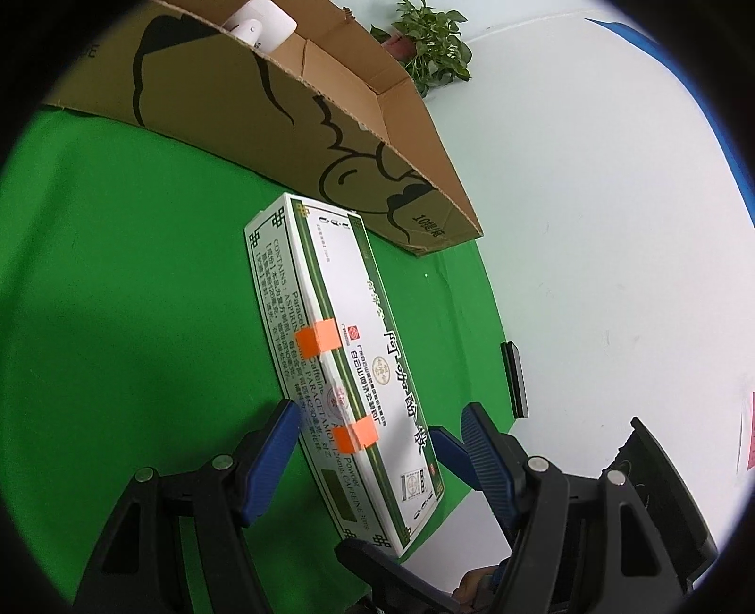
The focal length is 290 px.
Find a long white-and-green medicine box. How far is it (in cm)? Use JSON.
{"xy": [349, 378], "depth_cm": 11.5}
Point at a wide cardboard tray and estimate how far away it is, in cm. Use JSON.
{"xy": [283, 95], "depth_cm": 9.6}
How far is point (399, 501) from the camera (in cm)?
11.6
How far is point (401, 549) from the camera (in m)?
0.105
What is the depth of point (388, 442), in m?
0.123
